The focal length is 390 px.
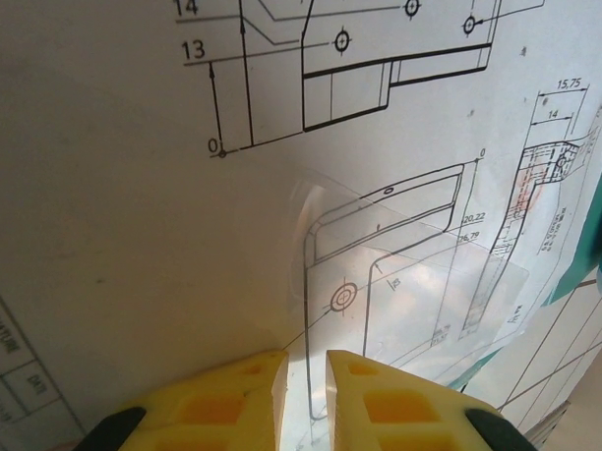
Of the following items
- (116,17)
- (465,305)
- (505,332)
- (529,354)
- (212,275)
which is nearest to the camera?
(116,17)

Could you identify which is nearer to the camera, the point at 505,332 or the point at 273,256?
the point at 273,256

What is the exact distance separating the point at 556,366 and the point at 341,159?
36.2 cm

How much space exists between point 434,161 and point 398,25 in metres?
0.03

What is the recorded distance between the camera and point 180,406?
0.07 m

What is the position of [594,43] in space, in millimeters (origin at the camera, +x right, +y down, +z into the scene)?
(81, -50, 107)

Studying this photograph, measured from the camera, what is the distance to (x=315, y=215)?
0.256 feet

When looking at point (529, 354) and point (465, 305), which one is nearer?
point (465, 305)

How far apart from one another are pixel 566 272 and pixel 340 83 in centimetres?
19.5

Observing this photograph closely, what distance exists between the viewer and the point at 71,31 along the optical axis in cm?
4.2

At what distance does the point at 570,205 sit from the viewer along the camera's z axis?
0.15 metres

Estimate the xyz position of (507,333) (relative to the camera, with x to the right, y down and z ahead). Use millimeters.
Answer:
(94, 49, 177)

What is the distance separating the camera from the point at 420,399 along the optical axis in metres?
0.07

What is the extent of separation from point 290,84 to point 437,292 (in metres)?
0.09

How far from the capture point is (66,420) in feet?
0.21

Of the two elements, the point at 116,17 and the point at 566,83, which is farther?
the point at 566,83

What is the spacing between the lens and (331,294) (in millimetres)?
92

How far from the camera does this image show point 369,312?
0.345 feet

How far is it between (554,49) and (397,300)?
0.251 feet

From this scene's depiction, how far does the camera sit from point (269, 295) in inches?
3.18

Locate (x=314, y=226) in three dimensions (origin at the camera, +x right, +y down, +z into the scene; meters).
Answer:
(0.003, 0.000, 0.079)

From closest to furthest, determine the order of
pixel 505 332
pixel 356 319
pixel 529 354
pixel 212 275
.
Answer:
1. pixel 212 275
2. pixel 356 319
3. pixel 505 332
4. pixel 529 354

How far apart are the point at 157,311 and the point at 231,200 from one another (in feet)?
0.08
